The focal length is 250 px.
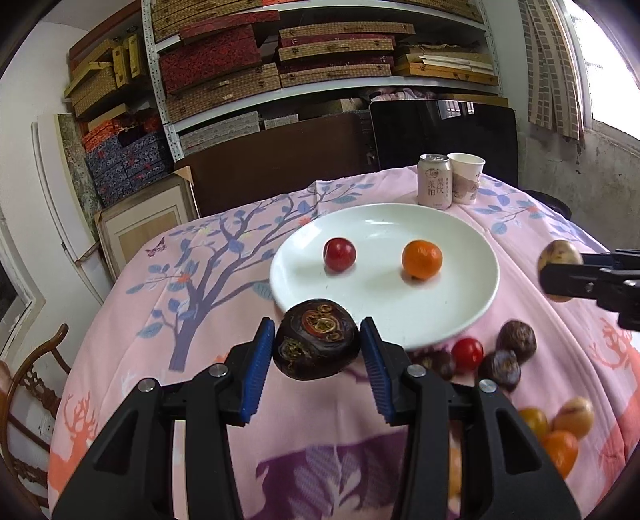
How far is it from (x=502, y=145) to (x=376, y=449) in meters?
1.587

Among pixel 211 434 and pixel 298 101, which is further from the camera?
pixel 298 101

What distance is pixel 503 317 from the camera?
0.194 m

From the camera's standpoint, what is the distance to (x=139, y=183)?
1.029m

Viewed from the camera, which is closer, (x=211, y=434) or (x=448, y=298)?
(x=211, y=434)

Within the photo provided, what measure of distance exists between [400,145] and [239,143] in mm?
733

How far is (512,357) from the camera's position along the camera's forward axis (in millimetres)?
141

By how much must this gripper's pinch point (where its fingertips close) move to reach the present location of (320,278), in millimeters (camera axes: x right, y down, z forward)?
(5, -17, 159)

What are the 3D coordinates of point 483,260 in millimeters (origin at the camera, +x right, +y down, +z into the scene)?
(188, -3, 231)

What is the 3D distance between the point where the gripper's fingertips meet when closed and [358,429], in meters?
0.094

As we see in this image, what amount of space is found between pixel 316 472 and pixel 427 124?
1.258 m

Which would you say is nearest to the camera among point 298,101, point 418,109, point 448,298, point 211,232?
point 448,298

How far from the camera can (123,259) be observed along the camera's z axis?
3.342ft

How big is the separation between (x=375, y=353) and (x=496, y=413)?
5.4 cm

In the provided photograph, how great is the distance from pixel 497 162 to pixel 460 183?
3.719ft

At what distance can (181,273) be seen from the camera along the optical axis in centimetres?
37.6

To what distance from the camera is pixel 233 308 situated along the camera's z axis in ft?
0.916

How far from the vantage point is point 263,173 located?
106.3 centimetres

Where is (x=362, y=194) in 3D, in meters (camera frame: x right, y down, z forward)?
(0.093, -0.142, 0.483)

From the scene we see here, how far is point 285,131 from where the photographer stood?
994 millimetres

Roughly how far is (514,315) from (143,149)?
4.912ft

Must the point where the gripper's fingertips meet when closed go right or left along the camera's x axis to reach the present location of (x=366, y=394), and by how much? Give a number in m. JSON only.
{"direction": "right", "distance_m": 0.039}

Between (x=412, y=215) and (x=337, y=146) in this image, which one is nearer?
(x=412, y=215)

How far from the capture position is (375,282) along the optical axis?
10.58 inches

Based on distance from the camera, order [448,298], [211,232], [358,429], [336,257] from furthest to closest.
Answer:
[211,232] → [336,257] → [448,298] → [358,429]

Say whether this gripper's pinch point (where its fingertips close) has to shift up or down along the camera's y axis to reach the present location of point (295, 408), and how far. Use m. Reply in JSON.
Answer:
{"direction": "down", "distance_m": 0.081}

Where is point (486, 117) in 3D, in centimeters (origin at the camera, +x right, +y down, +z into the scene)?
(92.6, -79.6, 92.6)
